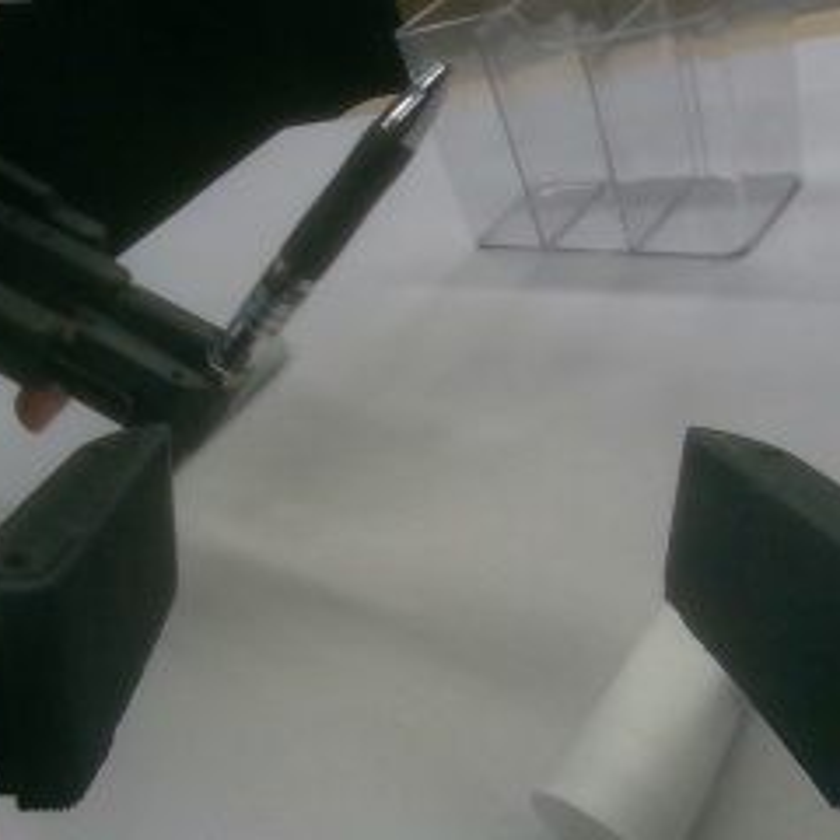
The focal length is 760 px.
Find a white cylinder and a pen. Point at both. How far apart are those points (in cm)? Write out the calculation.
White cylinder: pixel (628, 789), depth: about 13.2 cm
Pen: pixel (383, 152), depth: about 16.1 cm
Offset in the image plane: about 12.8 cm
Depth offset = 16.1 - 13.2 = 2.9 cm
Distance = sqrt(offset in the image plane^2 + depth offset^2) = sqrt(12.8^2 + 2.9^2) = 13.1 cm
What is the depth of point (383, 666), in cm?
20.4
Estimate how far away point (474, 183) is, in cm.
33.3
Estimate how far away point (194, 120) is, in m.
1.392
